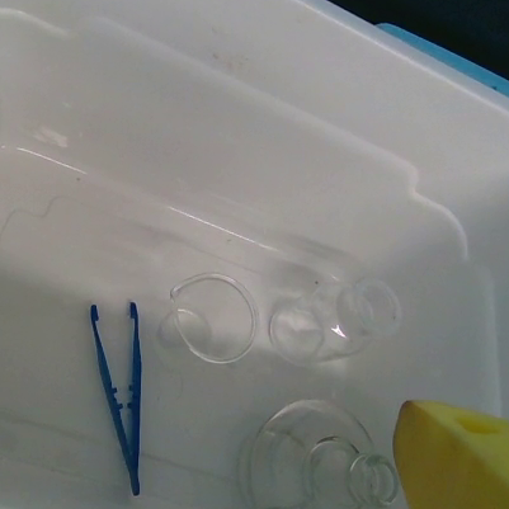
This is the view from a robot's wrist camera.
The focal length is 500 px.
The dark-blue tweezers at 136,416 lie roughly 20.5 cm from the fingertips.
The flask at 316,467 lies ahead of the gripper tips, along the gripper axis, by 14.9 cm.
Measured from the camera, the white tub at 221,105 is 26.5 cm away.
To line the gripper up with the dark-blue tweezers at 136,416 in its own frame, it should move 3.1 cm left and 14.6 cm down.
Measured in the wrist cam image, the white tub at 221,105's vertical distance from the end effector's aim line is 1.8 cm up.
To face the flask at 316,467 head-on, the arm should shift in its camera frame down.
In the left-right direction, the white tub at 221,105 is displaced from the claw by 1.6 cm right.
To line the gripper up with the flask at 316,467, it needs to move 8.2 cm right.
